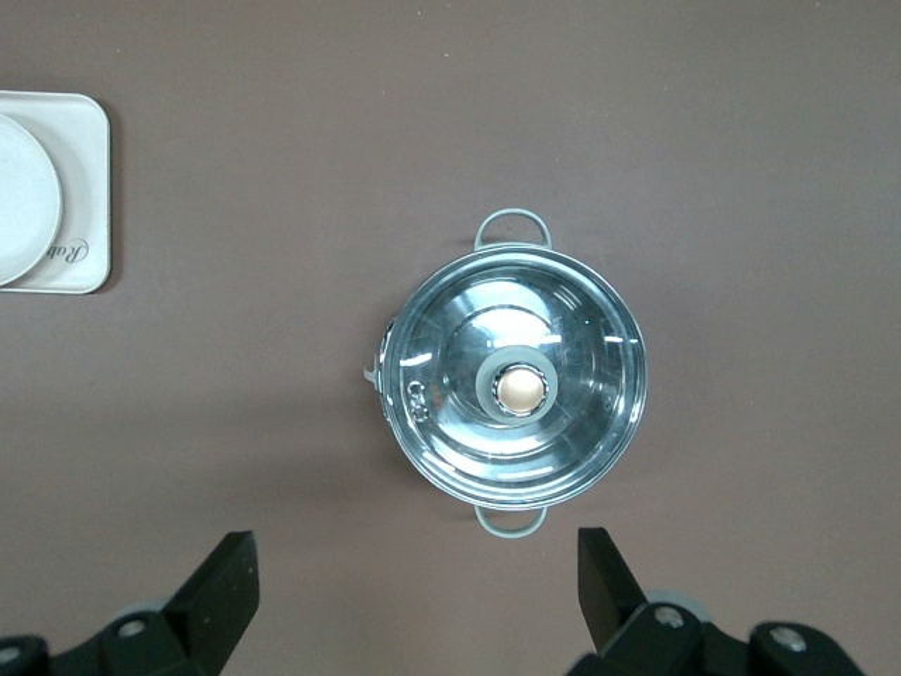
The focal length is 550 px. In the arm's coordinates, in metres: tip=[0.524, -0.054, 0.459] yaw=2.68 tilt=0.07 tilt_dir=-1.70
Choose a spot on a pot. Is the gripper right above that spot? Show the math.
Pot: at (508, 373)
Spot straight below the gripper: (449, 377)
Error right in the image ≈ 0.052 m
Error up in the image ≈ 0.017 m
Image right, in the arm's axes = (cos(yaw), sin(yaw)) = (cos(2.68), sin(2.68)) = (-0.895, 0.445)
Image up, in the arm's axes = (-sin(yaw), cos(yaw)) = (-0.445, -0.895)
Move = error right × image right + error up × image up = 0.052 × (-0.895, 0.445) + 0.017 × (-0.445, -0.895) = (-0.054, 0.008) m
Goal = tip + move = (0.524, -0.054) + (-0.054, 0.008) = (0.470, -0.046) m
Distance to move = √((-0.054)² + 0.008²) = 0.055 m
Lined up (within 0.02 m)? 0.055 ≥ 0.02, so no
